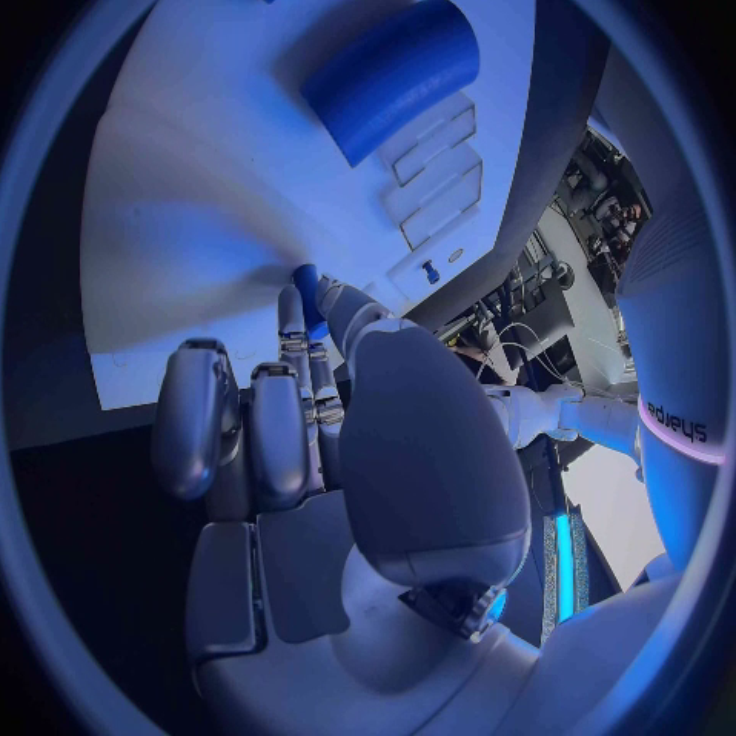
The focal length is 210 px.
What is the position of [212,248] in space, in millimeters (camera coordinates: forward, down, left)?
(84, -51, 82)

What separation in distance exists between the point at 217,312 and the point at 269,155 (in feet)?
0.32

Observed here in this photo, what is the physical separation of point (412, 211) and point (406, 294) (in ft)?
0.50

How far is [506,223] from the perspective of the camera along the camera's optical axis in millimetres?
240

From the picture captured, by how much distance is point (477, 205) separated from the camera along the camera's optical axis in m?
0.17

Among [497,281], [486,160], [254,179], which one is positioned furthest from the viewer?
[497,281]

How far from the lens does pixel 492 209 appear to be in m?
0.19

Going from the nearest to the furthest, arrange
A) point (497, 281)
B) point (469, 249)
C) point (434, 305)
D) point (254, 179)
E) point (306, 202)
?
point (254, 179) < point (306, 202) < point (469, 249) < point (434, 305) < point (497, 281)

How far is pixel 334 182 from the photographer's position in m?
0.10

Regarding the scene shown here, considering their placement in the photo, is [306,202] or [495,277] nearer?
[306,202]

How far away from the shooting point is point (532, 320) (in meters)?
1.23

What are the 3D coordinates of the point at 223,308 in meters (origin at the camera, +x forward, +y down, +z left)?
(0.123, -0.034, 0.103)

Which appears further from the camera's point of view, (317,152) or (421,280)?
(421,280)

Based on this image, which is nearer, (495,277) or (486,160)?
(486,160)

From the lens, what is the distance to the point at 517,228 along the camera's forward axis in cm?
27.3

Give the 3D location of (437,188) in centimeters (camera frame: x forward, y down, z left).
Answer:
(10.8, -9.1, -4.4)

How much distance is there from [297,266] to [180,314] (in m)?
0.09

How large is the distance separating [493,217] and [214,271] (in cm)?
29.1

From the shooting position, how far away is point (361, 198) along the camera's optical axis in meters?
0.11

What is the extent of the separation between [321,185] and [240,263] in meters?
0.06

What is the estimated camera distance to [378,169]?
10.0cm

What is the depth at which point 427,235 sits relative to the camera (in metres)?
0.15
